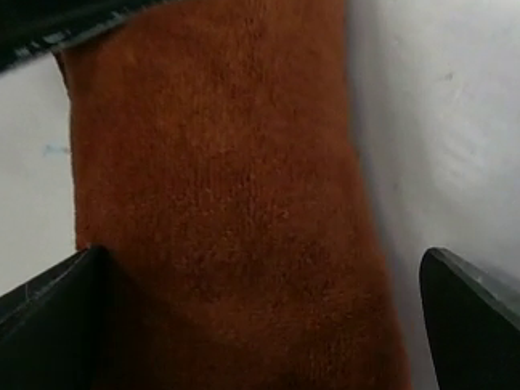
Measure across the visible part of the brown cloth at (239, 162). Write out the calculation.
Real size ≈ 6.9 cm
Opposite edges: (74, 189), (352, 145)
Size in pixels = √((352 - 74)² + (189 - 145)²) = 281 px
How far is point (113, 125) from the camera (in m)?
0.15
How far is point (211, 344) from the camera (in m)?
0.14
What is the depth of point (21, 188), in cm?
25.9
